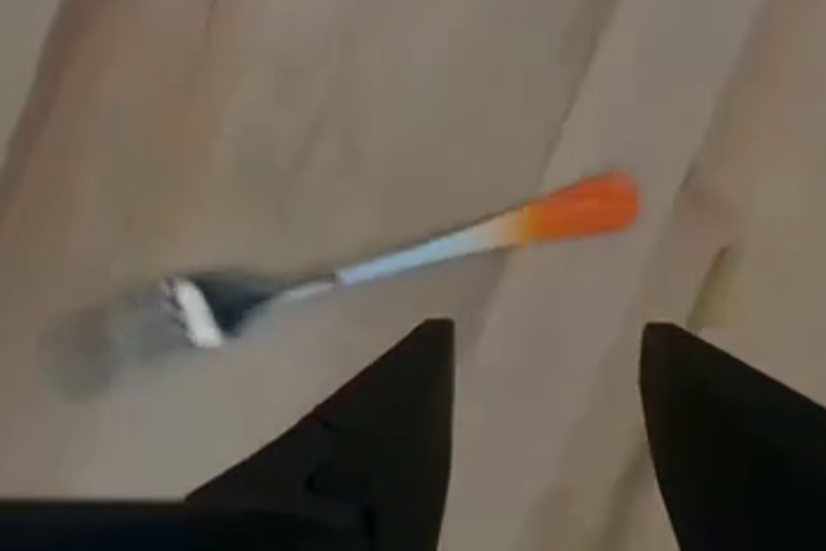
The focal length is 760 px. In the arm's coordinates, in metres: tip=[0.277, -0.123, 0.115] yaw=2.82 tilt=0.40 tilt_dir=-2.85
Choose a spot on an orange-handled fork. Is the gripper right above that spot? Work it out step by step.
Orange-handled fork: at (369, 263)
Where the gripper would land: (390, 246)
Error right in the image ~ -0.006 m
Error up in the image ~ -0.004 m
Image right, in the arm's axes = (cos(yaw), sin(yaw)) = (cos(2.82), sin(2.82)) = (-0.949, 0.316)
Image up, in the arm's axes = (-sin(yaw), cos(yaw)) = (-0.316, -0.949)
Move = error right * image right + error up * image up = -0.006 * (-0.949, 0.316) + (-0.004) * (-0.316, -0.949) = (0.007, 0.002) m
Target = tip + move = (0.277, -0.123) + (0.007, 0.002) = (0.284, -0.121) m
Distance to move = sqrt(0.007**2 + 0.002**2) = 0.007 m
Lined up (within 0.02 m)? 0.007 < 0.02, so yes
